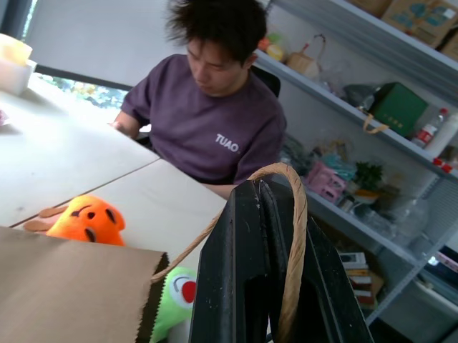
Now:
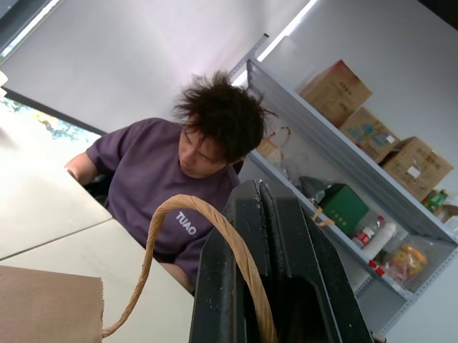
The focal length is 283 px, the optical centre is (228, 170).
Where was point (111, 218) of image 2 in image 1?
[159, 158]
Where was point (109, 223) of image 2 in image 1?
[158, 162]
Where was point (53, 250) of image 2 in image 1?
[113, 188]
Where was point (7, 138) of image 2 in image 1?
[51, 105]
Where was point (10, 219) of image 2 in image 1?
[71, 169]
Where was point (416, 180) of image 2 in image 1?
out of view
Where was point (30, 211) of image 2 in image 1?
[86, 161]
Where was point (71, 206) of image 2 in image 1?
[120, 153]
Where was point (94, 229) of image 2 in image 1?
[145, 168]
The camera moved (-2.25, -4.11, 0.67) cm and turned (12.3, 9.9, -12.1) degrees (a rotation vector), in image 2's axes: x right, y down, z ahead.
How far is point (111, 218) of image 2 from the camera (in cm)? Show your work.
In image 1: (159, 158)
Lens distortion: small
Corrected for the turn = (159, 158) rotated by (-12.3, -9.9, 12.1) degrees = (101, 199)
Disparity in y = 199 - 218 = -19 px
Pixels from centre = 199 - 170 = 29 px
Depth = (focal length * move down - pixels from centre * move ahead) / disparity = (283 * (-4.11) - 29 * 0.67) / (-19) = (-1163.13 - 19.43) / (-19) = -1182.56 / (-19) = 62.2 cm
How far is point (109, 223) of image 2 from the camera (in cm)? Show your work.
In image 1: (158, 162)
Lens distortion: small
Corrected for the turn = (158, 162) rotated by (-12.3, -9.9, 12.1) degrees = (99, 203)
Disparity in y = 203 - 223 = -20 px
Pixels from centre = 203 - 170 = 33 px
Depth = (focal length * move down - pixels from centre * move ahead) / disparity = (283 * (-4.11) - 33 * 0.67) / (-20) = (-1163.13 - 22.11) / (-20) = -1185.24 / (-20) = 59.3 cm
